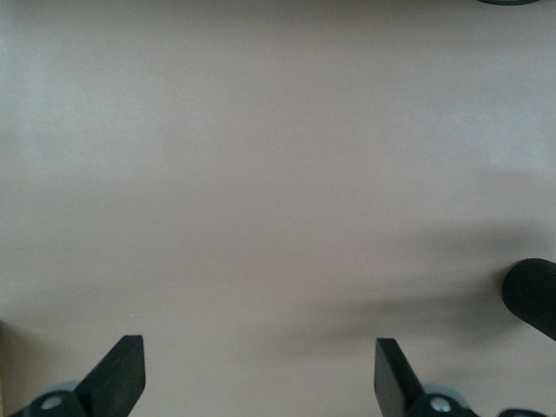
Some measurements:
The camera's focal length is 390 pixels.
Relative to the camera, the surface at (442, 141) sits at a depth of 21.9 inches.
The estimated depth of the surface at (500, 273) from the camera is 22.8 inches.
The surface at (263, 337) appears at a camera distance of 23.1 inches.
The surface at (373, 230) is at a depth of 22.4 inches.
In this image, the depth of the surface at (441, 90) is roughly 21.6 inches.
